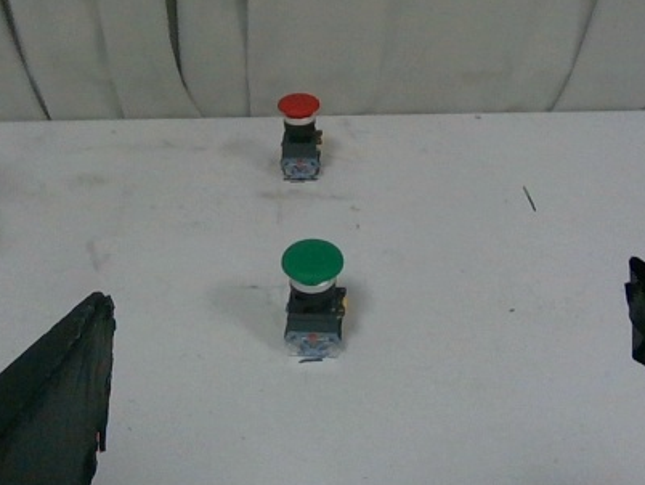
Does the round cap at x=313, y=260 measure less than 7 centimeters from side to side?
Yes.
